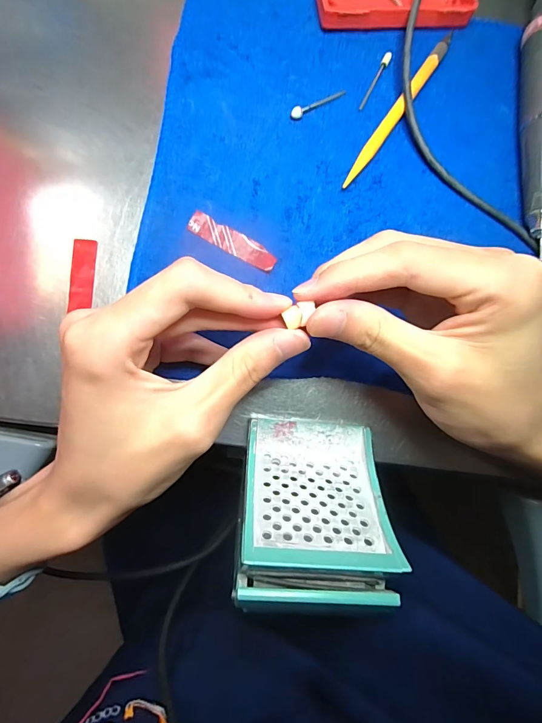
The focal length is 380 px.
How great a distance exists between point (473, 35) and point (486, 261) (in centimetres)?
23.5

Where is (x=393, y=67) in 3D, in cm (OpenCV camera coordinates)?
(8.4, -20.1, 26.0)

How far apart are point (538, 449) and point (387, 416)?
0.083m

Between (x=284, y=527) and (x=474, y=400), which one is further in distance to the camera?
(x=284, y=527)

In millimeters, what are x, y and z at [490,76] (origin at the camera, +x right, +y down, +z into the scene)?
(155, -202, 270)

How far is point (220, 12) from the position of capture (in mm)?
255

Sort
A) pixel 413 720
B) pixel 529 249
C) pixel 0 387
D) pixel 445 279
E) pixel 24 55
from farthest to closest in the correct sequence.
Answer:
1. pixel 24 55
2. pixel 529 249
3. pixel 0 387
4. pixel 413 720
5. pixel 445 279

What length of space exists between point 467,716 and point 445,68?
37.0 cm

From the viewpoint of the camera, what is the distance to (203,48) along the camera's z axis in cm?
24.9

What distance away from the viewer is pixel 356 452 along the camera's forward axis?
23.2 cm

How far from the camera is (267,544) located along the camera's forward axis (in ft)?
0.584

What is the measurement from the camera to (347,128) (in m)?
0.254

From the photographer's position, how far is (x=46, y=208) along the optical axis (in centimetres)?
35.6

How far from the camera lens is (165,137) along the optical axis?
0.242 m

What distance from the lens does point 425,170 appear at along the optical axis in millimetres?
256

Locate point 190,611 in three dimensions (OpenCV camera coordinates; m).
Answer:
(-0.059, 0.181, 0.276)

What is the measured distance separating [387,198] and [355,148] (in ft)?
0.130

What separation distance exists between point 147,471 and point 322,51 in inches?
11.39

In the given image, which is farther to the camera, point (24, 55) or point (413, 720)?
point (24, 55)

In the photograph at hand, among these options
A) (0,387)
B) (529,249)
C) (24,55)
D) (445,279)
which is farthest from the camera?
(24,55)

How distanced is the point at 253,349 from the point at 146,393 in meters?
0.048

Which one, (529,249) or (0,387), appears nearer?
(0,387)

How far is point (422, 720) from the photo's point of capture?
6.60 inches
